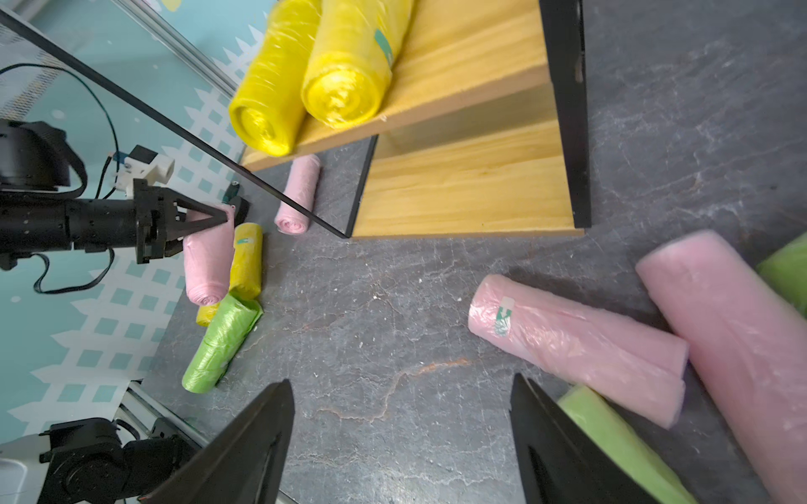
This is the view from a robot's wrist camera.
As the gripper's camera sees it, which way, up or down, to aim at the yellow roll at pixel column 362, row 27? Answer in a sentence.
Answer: As shown by the wrist cam, the gripper reaches the yellow roll at pixel column 362, row 27 in aim by moving up.
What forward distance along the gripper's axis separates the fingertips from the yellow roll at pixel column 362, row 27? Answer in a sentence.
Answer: In the gripper's forward direction, the gap from the tips to the yellow roll at pixel column 362, row 27 measures 0.139 m.
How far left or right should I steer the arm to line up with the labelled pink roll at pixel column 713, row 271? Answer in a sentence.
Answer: To line the gripper up with the labelled pink roll at pixel column 713, row 271, it needs to move 0.184 m right.
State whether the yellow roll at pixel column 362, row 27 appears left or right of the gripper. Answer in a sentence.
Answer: With the gripper as reference, the yellow roll at pixel column 362, row 27 sits to the left.
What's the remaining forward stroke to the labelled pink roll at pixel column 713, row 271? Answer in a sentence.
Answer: Counting only the direction the gripper points, the labelled pink roll at pixel column 713, row 271 is ahead of the jaw tips by 0.080 m.
